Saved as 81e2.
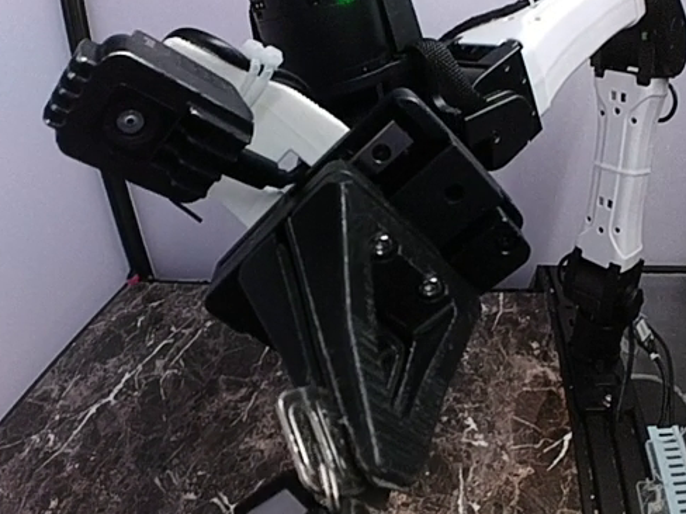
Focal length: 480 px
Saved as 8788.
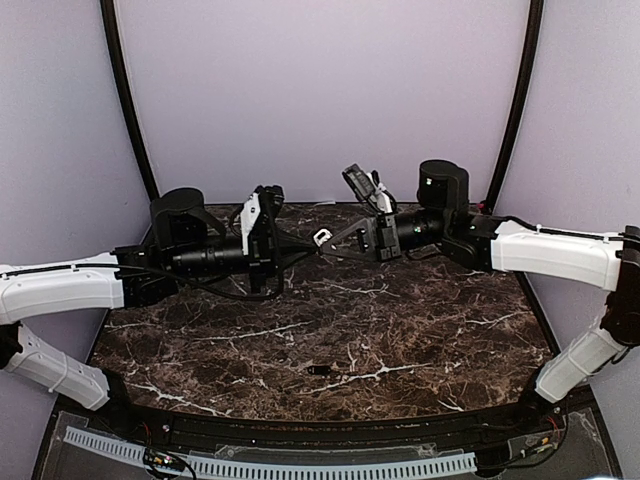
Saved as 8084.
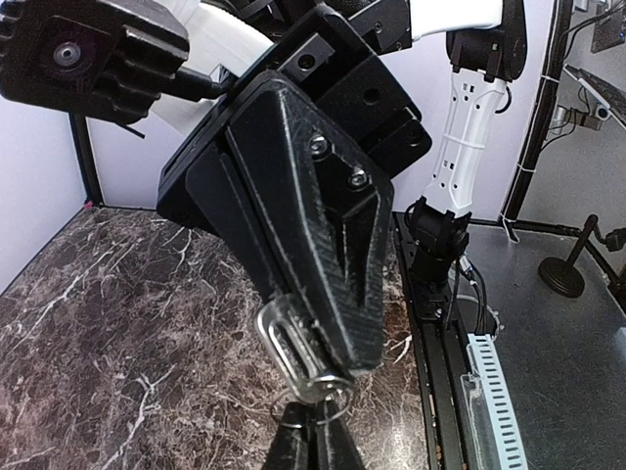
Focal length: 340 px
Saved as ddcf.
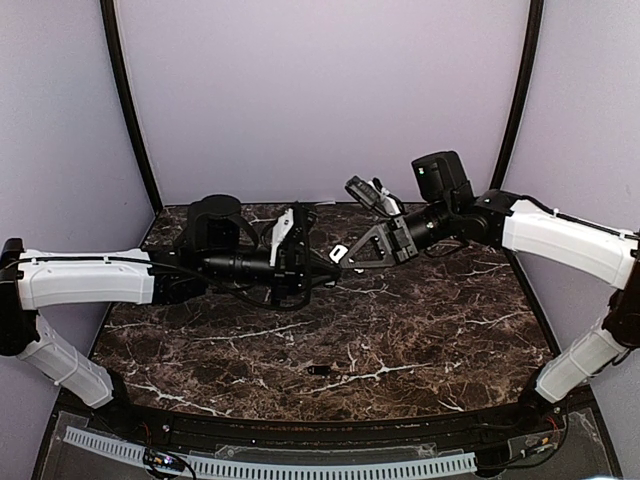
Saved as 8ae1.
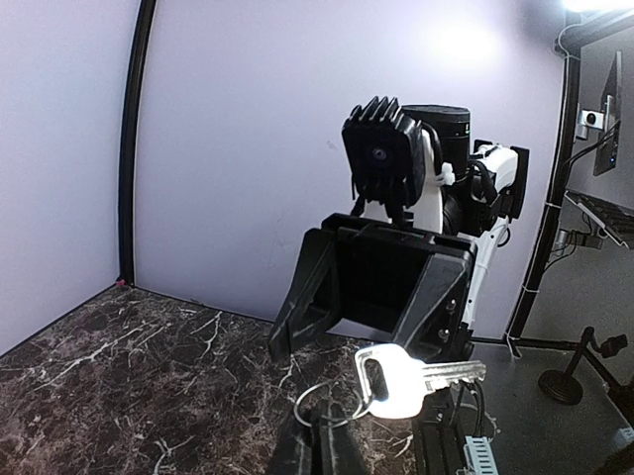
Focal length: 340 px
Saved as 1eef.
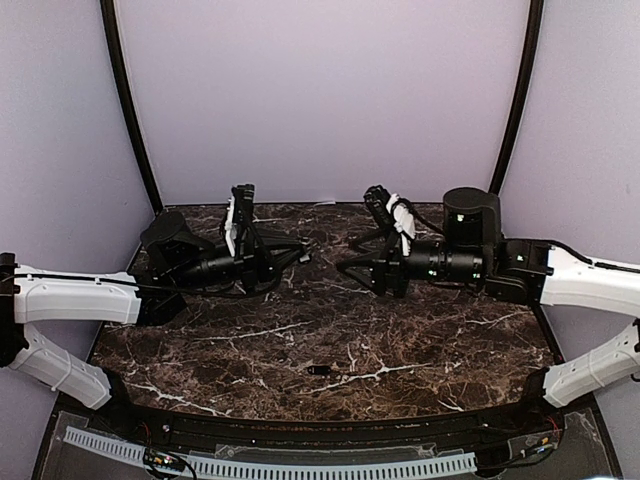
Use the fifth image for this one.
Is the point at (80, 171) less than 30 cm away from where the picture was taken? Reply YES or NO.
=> NO
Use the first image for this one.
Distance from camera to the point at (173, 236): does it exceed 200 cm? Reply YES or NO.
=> NO
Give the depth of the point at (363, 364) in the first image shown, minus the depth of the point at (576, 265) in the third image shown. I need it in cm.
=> -47.8
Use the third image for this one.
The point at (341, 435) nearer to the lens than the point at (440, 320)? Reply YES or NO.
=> YES
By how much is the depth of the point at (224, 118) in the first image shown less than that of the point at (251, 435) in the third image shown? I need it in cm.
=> 19.8
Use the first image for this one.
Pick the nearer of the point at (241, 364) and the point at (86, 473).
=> point at (86, 473)
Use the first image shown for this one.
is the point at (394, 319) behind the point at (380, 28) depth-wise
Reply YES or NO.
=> NO
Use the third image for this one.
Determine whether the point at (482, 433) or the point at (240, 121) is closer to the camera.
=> point at (240, 121)
